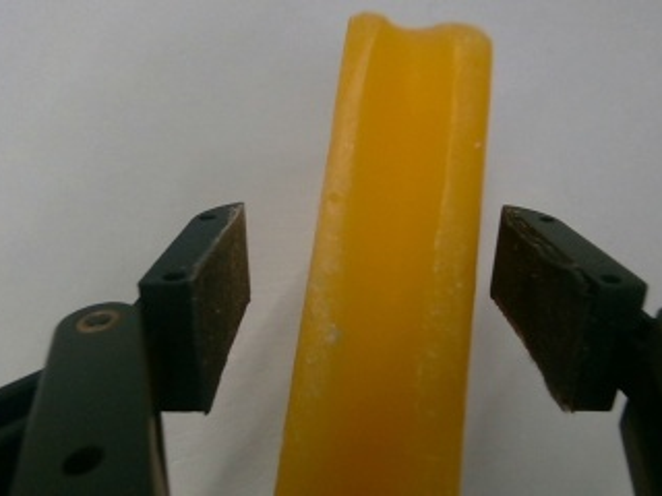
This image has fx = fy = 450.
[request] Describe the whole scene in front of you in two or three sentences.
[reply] A long, waxy-looking yellow-orange piece with a groove running along its length lies between my two open gripper fingers. The fingers are dark, with worn brownish pads on their inner faces. The background is a plain, pale grey-white surface.
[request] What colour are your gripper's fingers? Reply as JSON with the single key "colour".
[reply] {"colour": "black"}
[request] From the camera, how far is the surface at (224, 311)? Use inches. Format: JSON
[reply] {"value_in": 3.6}
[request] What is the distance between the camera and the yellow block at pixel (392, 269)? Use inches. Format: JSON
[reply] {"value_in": 3.2}
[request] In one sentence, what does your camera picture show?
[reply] A long yellow-orange object with a groove along it stands out against a pale surface, with the dark gripper fingers on either side.
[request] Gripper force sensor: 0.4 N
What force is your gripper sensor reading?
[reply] 0.4 N
